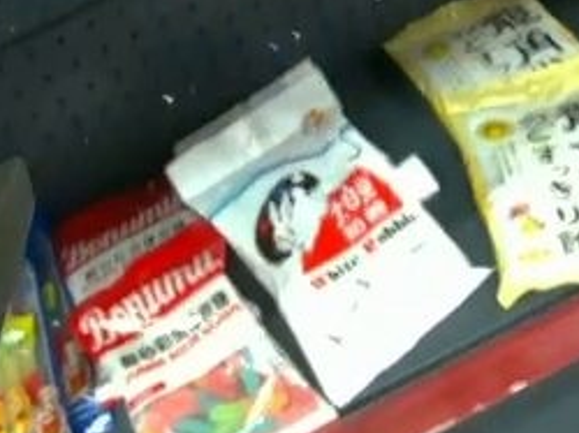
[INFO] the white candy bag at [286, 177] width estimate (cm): 12.4
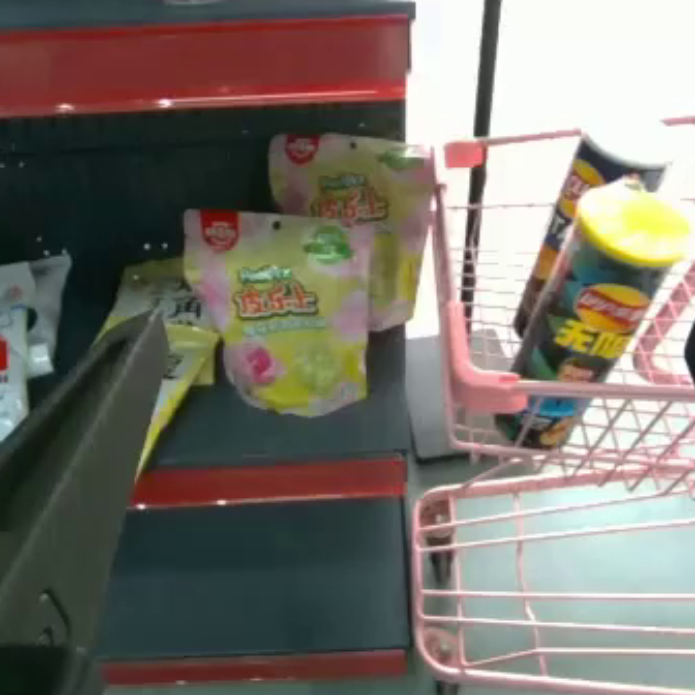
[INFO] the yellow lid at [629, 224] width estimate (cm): 6.9
